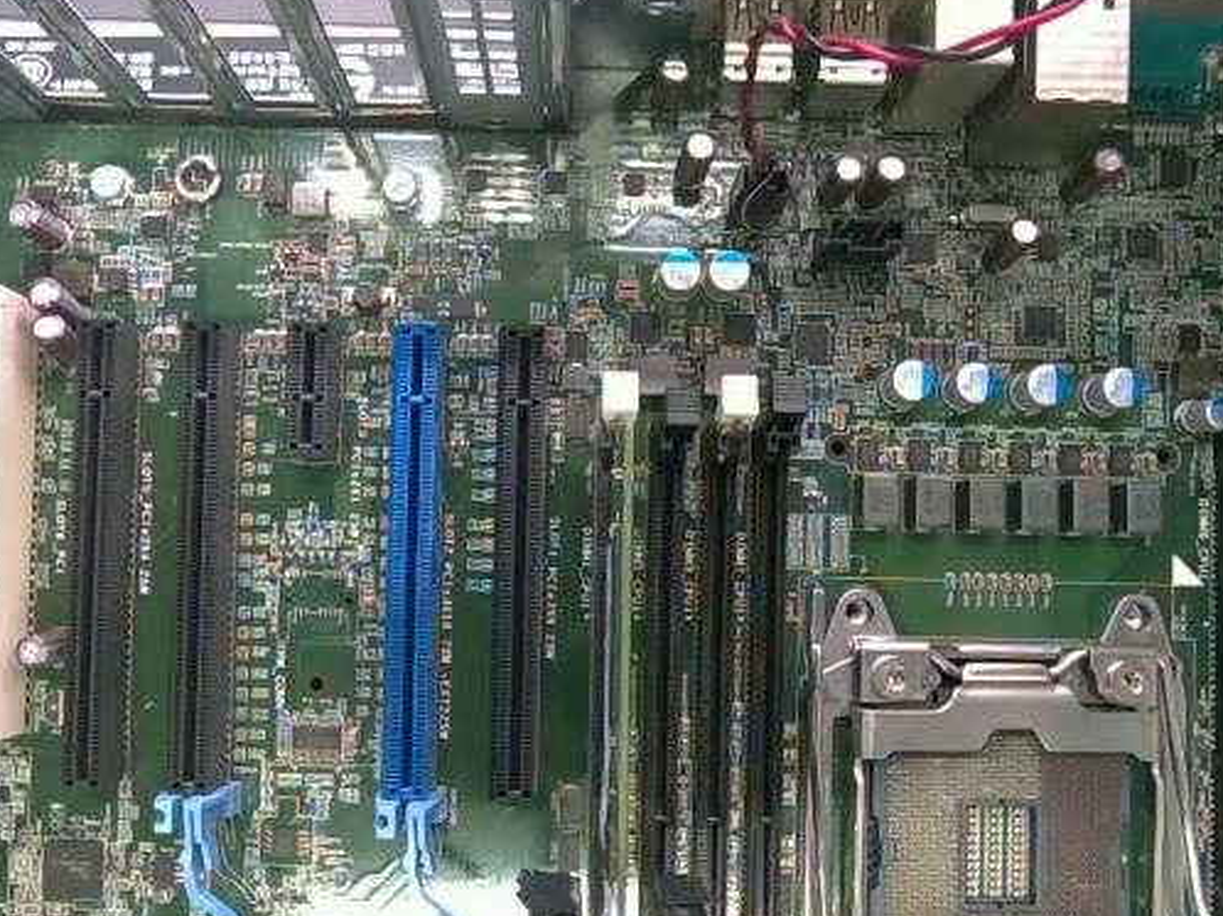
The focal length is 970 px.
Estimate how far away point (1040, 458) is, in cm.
19.6
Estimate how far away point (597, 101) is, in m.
0.197
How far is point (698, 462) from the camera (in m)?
0.194
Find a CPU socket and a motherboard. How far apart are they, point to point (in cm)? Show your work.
CPU socket: at (1013, 806), depth ≈ 19.2 cm
Motherboard: at (325, 561), depth ≈ 19.5 cm
Gap across the image ≈ 14.6 cm
Depth gap = 19.5 − 19.2 = 0.3 cm
Straight-line distance = √(gap across the image² + depth gap²) = √(14.6² + 0.3²) = 14.6 cm
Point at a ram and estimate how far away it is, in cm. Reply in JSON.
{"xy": [622, 683], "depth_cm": 19.2}
